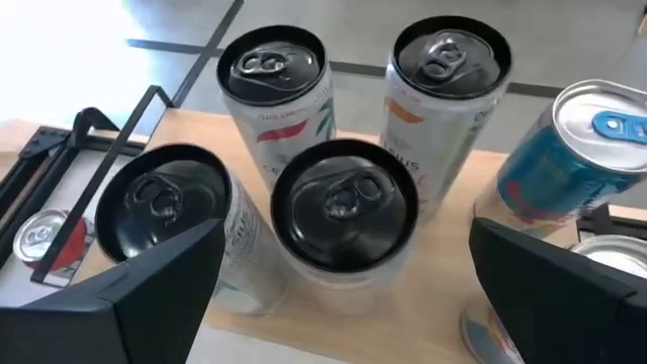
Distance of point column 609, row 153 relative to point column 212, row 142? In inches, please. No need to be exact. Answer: 12
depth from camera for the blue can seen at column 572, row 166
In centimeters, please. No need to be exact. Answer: 15
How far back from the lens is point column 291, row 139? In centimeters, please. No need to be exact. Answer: 16
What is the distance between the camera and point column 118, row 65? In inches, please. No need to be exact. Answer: 73
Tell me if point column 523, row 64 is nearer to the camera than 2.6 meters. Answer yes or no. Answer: yes
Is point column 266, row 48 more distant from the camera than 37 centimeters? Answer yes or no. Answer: no
